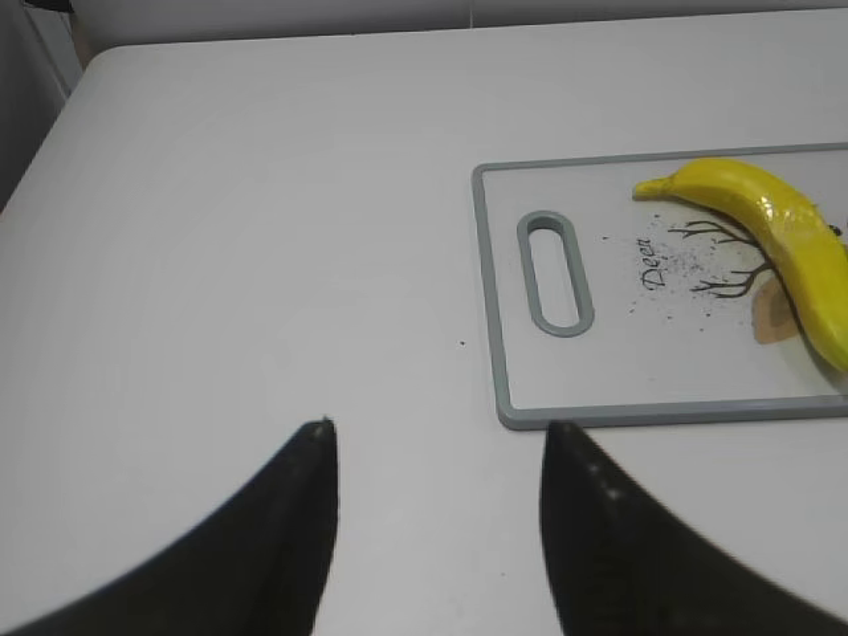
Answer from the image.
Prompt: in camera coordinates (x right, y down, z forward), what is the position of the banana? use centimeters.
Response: (23.0, -2.5, 39.6)

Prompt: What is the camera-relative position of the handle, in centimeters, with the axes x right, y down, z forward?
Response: (8.4, -5.7, 46.9)

